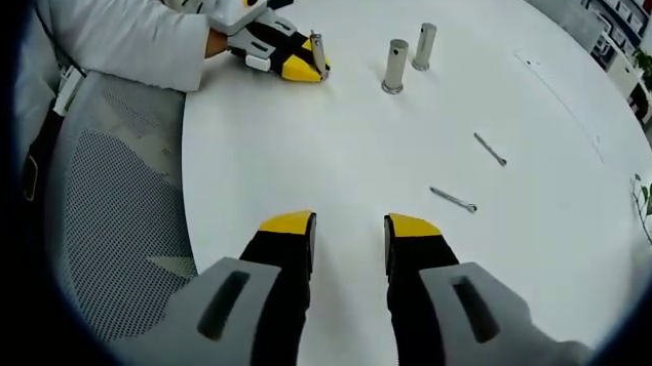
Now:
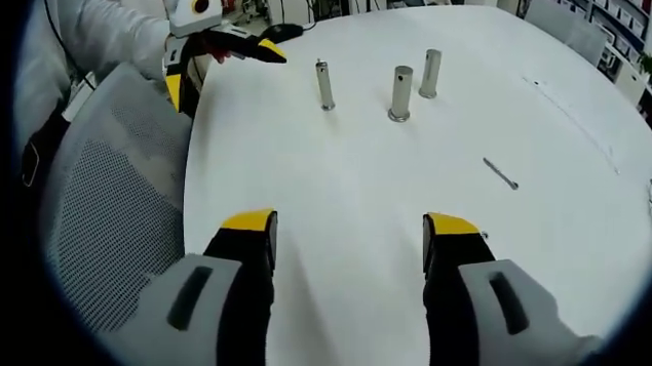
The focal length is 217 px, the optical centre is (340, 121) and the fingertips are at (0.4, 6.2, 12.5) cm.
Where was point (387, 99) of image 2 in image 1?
[381, 70]
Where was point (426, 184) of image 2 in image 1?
[418, 157]
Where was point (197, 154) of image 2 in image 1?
[192, 129]
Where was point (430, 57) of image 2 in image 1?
[425, 31]
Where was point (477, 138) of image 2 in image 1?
[469, 114]
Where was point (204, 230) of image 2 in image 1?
[204, 207]
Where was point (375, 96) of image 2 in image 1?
[368, 66]
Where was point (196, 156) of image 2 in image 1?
[191, 131]
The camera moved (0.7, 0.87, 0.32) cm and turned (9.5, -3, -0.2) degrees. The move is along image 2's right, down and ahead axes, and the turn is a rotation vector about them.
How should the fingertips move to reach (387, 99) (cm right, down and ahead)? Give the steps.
In image 1: (381, 70)
Lens distortion: small
With the camera's turn undone = (381, 70) rotated by (-9.5, 3, 0.2) degrees = (392, 107)
Shift in y = 107 − 99 = 8 px, too small to triangulate
Estimated depth ≈ 28.1 cm
Right of the camera = (x − centre x) × depth ÷ focal length = (387 − 340) × 28.1 ÷ 217 = 6.1 cm
Down from the camera = (y − centre y) × depth ÷ focal length = (99 − 121) × 28.1 ÷ 217 = -2.8 cm
Offset = (right, down, depth) − fingertips = (6.1, -2.8, 28.1) − (0.4, 6.2, 12.5) = (5.7, -9.0, 15.6) cm
Would closing now pinch that exact spot? no
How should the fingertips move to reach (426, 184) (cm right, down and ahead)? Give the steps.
In image 1: (418, 157)
Lens distortion: too large to triangulate
Estimated depth ≈ 18.6 cm
Right of the camera ≈ 8.1 cm
Down from the camera ≈ 5.9 cm
Offset = (right, down, depth) − fingertips = (8.1, 5.9, 18.6) − (0.4, 6.2, 12.5) = (7.7, -0.3, 6.1) cm
Would closing now pinch that exact spot? no
